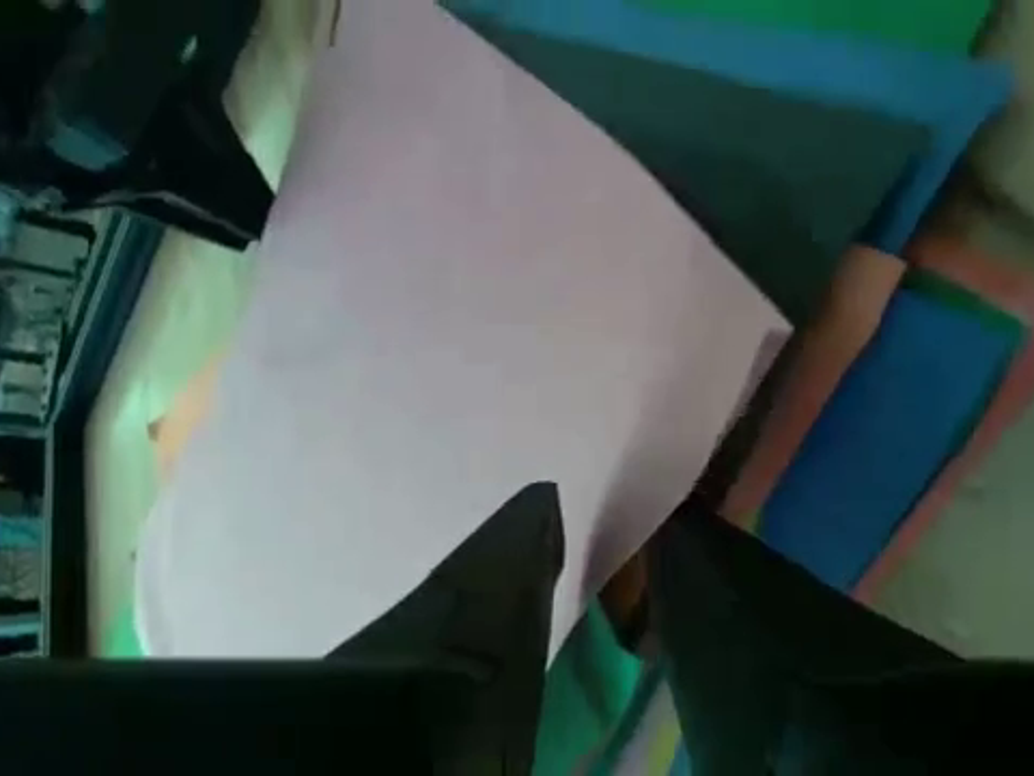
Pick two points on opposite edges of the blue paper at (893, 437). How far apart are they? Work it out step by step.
Real span ≈ 1.8 cm
Opposite edges: (832, 399), (940, 467)
Span in pixels = √((940 - 832)² + (467 - 399)²) = 128 px
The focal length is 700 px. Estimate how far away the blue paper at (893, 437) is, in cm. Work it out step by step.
Distance from the camera = focal length × real span / span in pixels = 700 × 1.8 / 128 = 9.8 cm
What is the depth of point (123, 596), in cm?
39.4
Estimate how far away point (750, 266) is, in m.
0.126
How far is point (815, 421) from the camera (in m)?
0.113
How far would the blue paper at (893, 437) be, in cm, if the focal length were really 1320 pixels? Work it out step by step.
Distance from the camera = focal length × real span / span in pixels = 1320 × 1.8 / 128 = 18.6 cm
